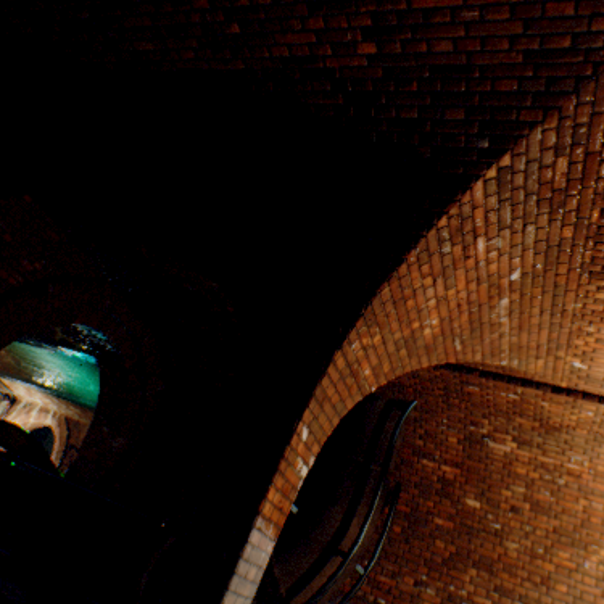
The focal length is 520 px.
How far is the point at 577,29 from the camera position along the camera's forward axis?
243 centimetres

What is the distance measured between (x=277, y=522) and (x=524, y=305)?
2738 millimetres

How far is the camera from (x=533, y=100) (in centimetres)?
292

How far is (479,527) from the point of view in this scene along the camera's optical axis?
7.58 m

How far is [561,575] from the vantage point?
23.3 feet

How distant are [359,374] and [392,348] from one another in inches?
14.6

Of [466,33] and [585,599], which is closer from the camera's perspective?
[466,33]

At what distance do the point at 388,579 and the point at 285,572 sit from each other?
1.74 metres

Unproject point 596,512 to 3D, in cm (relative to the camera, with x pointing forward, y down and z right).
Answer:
(690, 264, 382)

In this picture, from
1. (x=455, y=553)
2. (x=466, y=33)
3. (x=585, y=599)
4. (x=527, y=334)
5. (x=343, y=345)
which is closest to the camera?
(x=466, y=33)

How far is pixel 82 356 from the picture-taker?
1211 centimetres

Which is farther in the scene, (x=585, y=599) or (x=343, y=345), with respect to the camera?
(x=585, y=599)

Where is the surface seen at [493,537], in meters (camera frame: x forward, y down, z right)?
(7.49, 3.13, 2.67)

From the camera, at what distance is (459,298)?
14.4 ft

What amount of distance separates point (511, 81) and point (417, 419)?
567cm

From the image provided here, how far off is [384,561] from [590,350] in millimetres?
4588

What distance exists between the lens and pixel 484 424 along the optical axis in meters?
7.20

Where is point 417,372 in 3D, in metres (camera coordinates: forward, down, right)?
(6.72, 0.84, 1.51)

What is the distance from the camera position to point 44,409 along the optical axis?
24.2 meters

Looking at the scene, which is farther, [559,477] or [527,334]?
[559,477]

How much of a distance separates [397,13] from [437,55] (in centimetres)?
35

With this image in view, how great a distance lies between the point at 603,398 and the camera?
564 cm

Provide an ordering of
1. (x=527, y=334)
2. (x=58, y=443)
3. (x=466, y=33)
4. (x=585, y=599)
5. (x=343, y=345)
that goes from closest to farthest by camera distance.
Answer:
(x=466, y=33) < (x=343, y=345) < (x=527, y=334) < (x=585, y=599) < (x=58, y=443)
